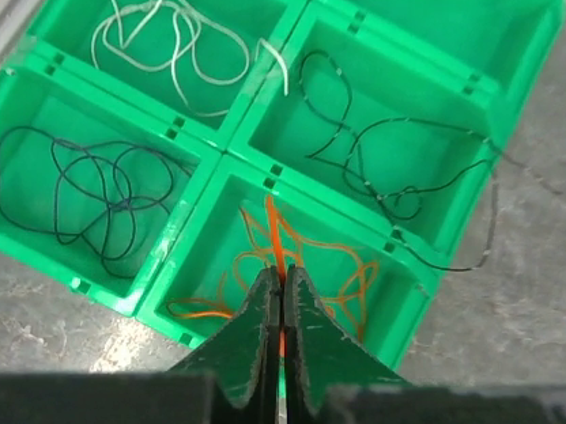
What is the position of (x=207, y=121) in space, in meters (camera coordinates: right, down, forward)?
(-0.060, -0.072, 0.424)

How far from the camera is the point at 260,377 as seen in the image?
8.0 centimetres

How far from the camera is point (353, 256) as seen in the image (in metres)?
0.393

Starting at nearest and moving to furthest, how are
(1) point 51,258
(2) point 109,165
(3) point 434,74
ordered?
(1) point 51,258 → (3) point 434,74 → (2) point 109,165

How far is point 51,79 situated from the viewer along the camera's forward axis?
0.344 m

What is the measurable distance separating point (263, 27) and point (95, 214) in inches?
7.53

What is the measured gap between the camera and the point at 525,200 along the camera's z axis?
43.9cm

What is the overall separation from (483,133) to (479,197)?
6.6 centimetres

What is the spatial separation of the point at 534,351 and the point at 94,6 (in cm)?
44.3

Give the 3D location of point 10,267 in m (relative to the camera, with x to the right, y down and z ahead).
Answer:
(-0.207, 0.042, 0.406)

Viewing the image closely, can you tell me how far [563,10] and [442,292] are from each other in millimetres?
243

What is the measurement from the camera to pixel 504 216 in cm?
43.6

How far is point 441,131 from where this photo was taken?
16.48 inches

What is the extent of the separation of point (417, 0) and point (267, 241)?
0.240m

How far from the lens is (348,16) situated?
0.360 metres

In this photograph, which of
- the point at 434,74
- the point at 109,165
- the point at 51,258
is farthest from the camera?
the point at 109,165

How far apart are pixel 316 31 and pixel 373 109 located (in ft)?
0.282

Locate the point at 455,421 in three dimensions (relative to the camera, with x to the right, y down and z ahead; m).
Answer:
(0.010, 0.013, 0.032)

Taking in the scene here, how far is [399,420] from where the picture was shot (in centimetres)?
3.2

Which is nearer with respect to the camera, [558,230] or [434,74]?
[434,74]

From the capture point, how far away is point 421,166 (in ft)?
1.411

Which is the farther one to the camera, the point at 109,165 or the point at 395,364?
the point at 109,165

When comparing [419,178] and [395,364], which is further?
[419,178]
